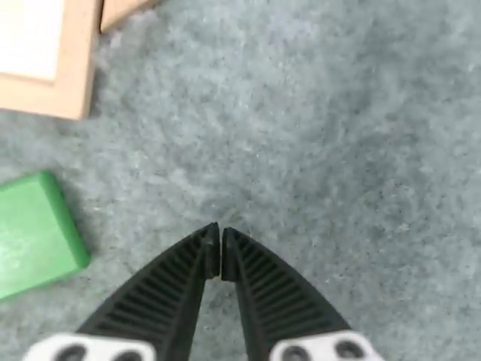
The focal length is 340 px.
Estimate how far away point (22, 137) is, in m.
0.115
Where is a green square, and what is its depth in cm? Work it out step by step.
Pixel: (42, 248)
Endpoints: (12, 182), (46, 282)
Size in pixels = √((46 - 12)² + (282 - 182)²) = 106 px
Physical size ≈ 3.4 cm
Depth = focal length × physical size / size in pixels = 340 × 3.4 / 106 = 10.9 cm
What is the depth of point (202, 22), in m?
0.122
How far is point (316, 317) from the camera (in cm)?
8.5
